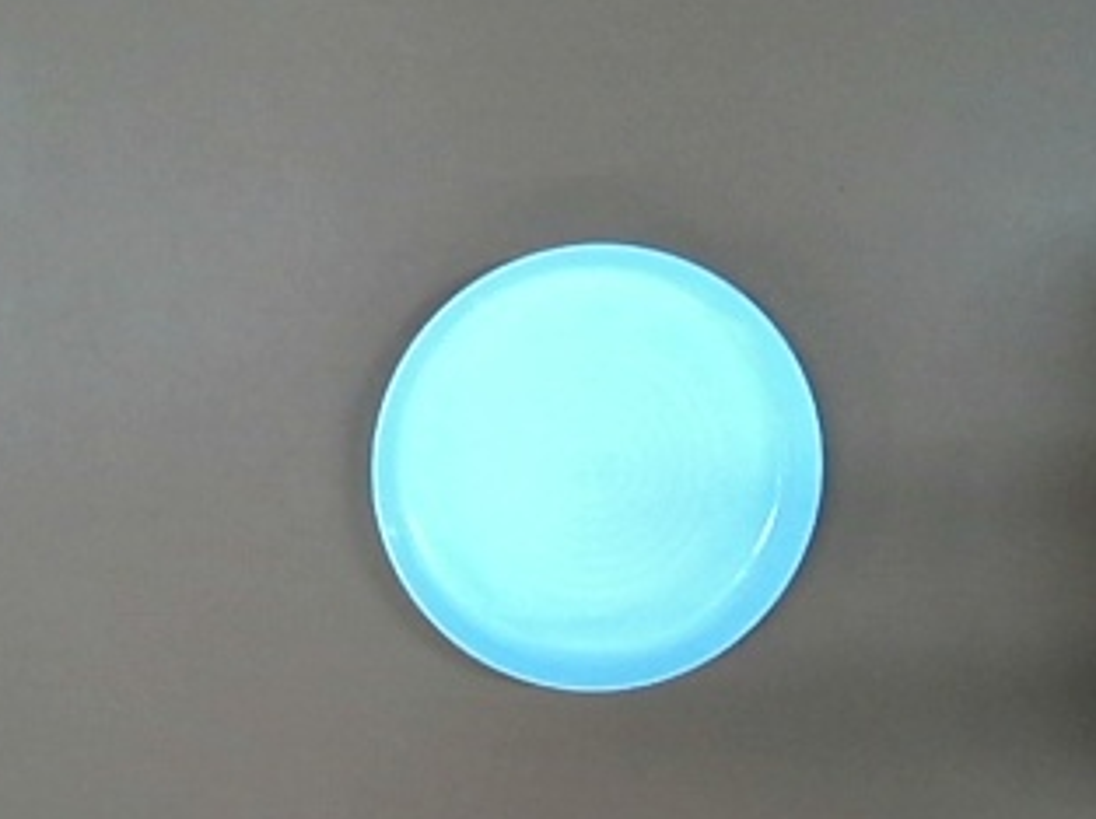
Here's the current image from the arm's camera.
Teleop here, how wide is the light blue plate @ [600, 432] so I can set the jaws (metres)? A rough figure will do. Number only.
0.19

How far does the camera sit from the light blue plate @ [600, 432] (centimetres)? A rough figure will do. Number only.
57

